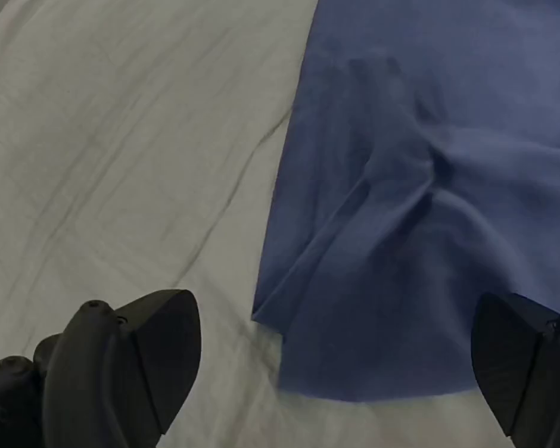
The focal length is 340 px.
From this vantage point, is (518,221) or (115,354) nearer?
(115,354)

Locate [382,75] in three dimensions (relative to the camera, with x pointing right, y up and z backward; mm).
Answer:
(58, 84, -174)

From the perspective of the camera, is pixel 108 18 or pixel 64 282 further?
pixel 108 18

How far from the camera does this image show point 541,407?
0.178 ft

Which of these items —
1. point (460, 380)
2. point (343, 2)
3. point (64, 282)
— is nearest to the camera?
point (460, 380)

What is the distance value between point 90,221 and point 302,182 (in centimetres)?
11.0

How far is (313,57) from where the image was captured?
0.18 m

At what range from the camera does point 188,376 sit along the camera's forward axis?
0.339ft

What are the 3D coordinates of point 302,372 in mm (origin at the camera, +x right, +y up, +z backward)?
(7, -60, -131)

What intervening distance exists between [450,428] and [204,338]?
11.0cm

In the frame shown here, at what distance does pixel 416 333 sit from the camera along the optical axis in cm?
12.9

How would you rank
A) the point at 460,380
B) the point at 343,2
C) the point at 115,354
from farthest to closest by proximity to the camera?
the point at 343,2 > the point at 460,380 > the point at 115,354

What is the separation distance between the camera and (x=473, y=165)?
146 mm

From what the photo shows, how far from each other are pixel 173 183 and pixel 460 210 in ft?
0.45

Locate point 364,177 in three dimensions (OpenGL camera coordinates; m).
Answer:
(0.039, 0.021, -0.153)

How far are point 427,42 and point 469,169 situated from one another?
0.10 m

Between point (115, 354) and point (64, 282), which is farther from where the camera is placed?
point (64, 282)

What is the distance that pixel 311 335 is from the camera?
13.4 centimetres

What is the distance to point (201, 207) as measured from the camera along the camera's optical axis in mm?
158

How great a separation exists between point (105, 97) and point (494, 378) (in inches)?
9.09

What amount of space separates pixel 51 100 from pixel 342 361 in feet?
0.75

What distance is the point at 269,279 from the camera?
0.476ft

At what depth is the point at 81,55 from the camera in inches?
7.77
